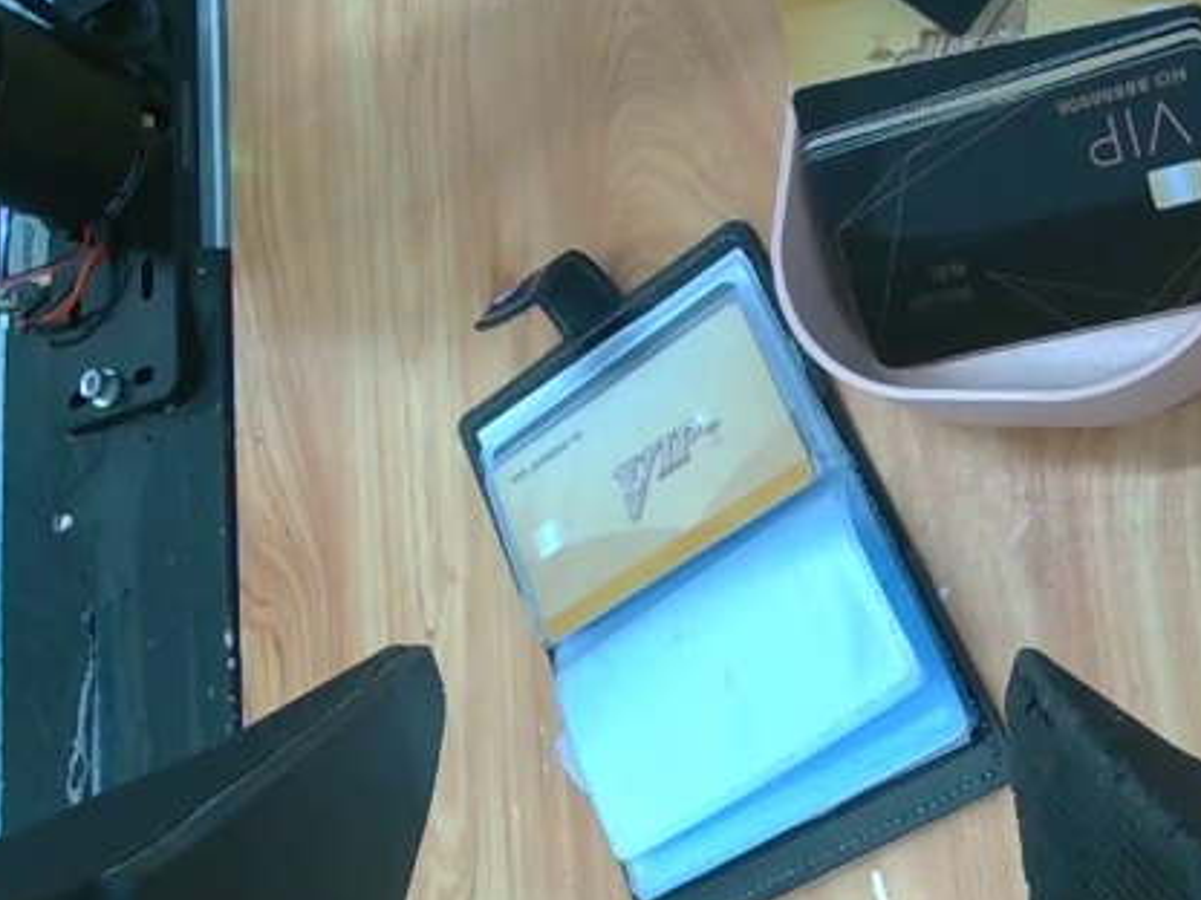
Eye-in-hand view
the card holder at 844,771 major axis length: 172 millimeters
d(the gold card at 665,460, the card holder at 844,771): 91 millimeters
